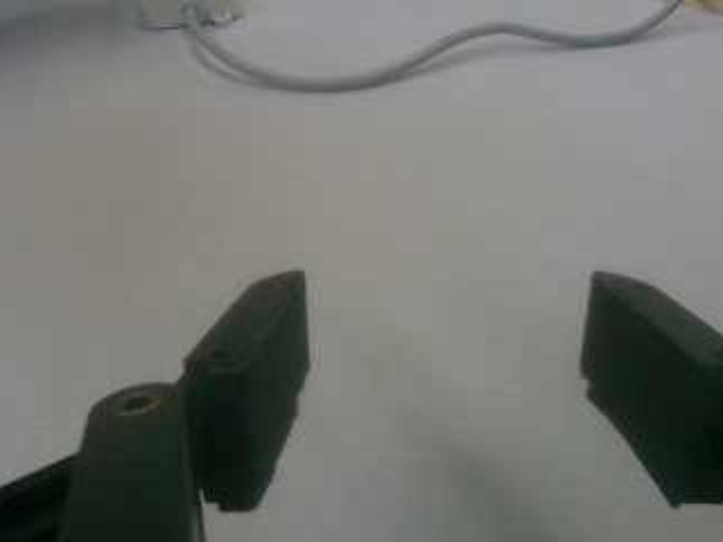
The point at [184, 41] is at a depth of 359 mm.
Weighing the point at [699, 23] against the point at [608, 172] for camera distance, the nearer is the point at [608, 172].
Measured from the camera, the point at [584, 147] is 244 mm away.
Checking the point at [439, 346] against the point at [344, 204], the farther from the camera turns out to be the point at [344, 204].
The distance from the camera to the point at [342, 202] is 231 mm.
